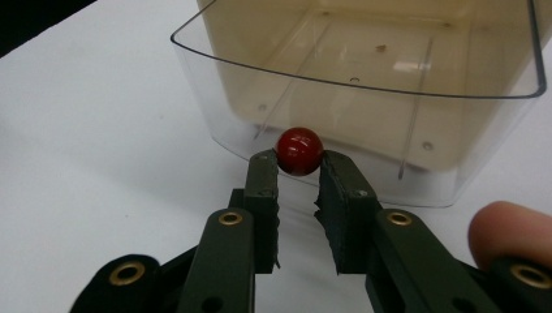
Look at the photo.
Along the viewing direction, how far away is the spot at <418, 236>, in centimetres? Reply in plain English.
Relative to the camera, the spot at <418, 236> sits at a depth of 6.3 centimetres.
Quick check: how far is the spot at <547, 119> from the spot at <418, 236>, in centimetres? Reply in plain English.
The 3D distance between the spot at <547, 119> and the spot at <418, 236> comes to 17.0 centimetres.
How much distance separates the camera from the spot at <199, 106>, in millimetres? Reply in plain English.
The spot at <199, 106> appears at a camera distance of 202 millimetres.
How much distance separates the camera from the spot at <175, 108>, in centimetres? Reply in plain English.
From where the picture was taken, the spot at <175, 108> is about 21.3 centimetres away.
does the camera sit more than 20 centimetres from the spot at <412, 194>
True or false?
False
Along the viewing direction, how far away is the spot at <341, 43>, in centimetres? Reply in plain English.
The depth of the spot at <341, 43> is 24.5 centimetres.
